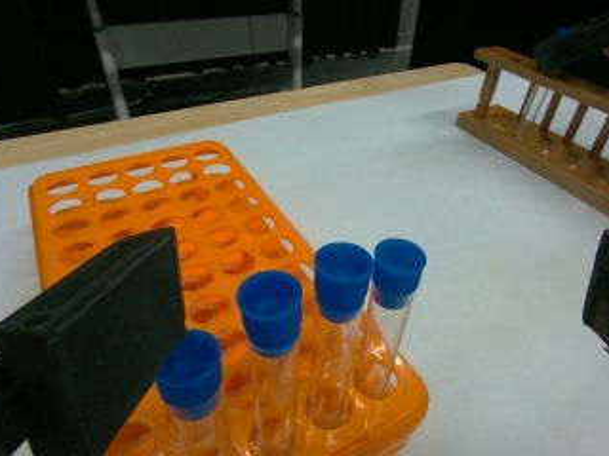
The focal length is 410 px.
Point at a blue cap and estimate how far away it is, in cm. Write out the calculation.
Location: (269, 291)
Endpoints: (269, 270), (269, 356)
Span in pixels = 356 - 270 = 86 px
Physical span ≈ 2.2 cm
Depth = focal length × physical span / span in pixels = 410 × 2.2 / 86 = 10.5 cm
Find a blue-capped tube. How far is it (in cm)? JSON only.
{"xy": [398, 253], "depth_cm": 13.2}
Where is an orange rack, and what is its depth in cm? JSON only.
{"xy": [183, 187], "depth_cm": 26.0}
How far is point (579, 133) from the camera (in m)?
0.482
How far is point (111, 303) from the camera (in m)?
0.064
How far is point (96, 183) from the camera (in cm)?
28.3
